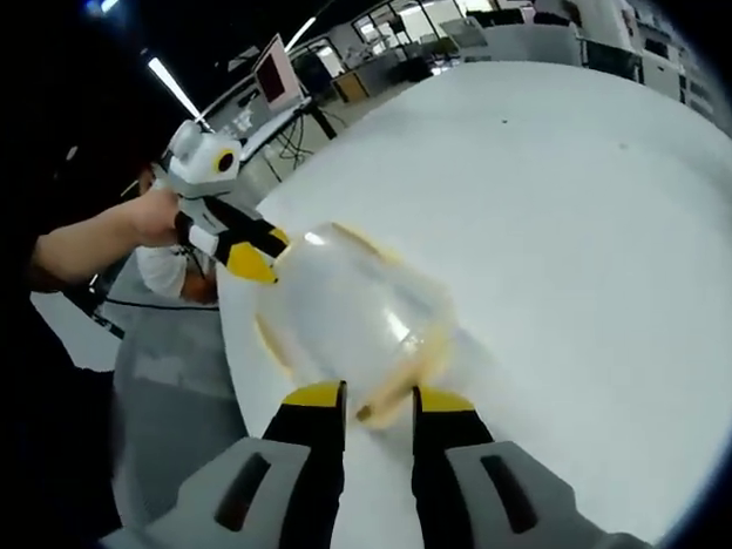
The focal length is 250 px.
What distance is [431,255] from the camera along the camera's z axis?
0.245 metres

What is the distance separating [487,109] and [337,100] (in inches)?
200.53

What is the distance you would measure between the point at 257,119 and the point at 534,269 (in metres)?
5.549

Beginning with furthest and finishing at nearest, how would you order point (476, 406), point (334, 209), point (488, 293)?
point (334, 209)
point (488, 293)
point (476, 406)

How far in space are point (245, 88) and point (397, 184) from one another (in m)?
5.558

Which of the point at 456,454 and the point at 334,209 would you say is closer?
the point at 456,454

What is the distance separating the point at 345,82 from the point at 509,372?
509.1 centimetres

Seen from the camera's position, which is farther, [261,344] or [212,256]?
[261,344]

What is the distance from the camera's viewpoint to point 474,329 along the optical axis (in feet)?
0.592

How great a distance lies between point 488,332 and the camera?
0.173m

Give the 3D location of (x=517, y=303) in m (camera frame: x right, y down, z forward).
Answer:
(0.122, 0.023, 0.172)

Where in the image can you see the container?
(352,313)

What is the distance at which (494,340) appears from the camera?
0.547 ft

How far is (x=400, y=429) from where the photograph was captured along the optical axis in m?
0.162

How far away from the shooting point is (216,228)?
20.1cm

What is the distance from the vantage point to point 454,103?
1.482 ft

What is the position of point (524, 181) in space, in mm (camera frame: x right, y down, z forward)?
(185, -110, 233)

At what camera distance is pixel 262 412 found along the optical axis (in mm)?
235
